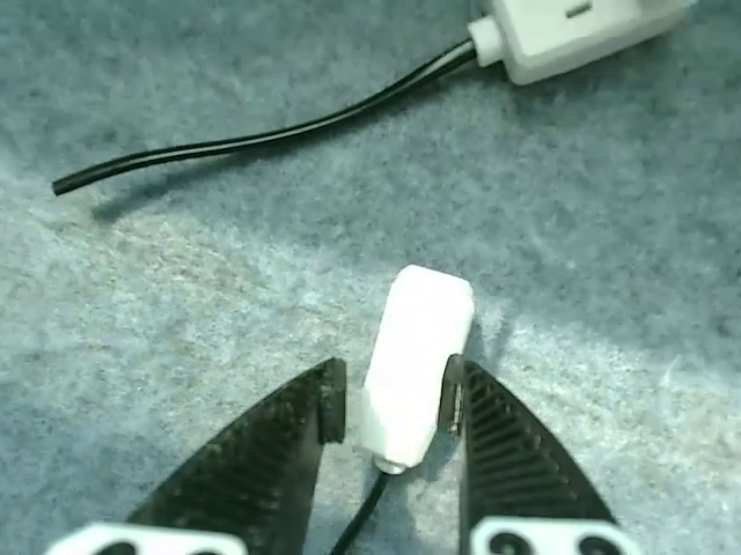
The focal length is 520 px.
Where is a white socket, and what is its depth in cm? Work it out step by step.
Location: (420, 330)
Edges: (382, 470), (441, 272)
Span in pixels = √((441 − 382)² + (470 − 272)²) = 207 px
Physical span ≈ 5.5 cm
Distance from the camera = focal length × physical span / span in pixels = 520 × 5.5 / 207 = 13.8 cm
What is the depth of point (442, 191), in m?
0.15
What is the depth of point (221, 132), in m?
0.16
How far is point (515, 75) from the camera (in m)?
0.14
